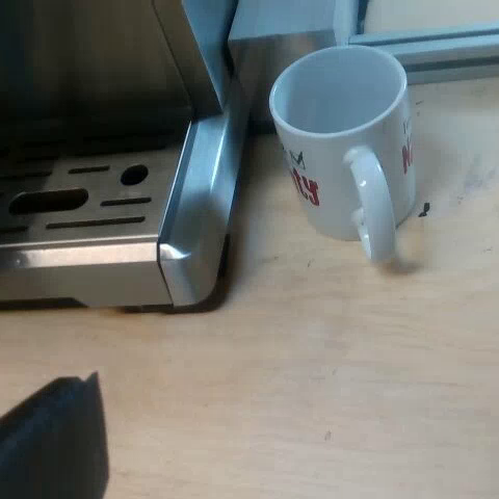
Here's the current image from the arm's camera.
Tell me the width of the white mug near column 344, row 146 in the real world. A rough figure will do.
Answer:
~8 centimeters
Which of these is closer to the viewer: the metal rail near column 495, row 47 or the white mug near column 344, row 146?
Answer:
the white mug
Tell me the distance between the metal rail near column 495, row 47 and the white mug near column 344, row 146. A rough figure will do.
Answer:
~20 centimeters
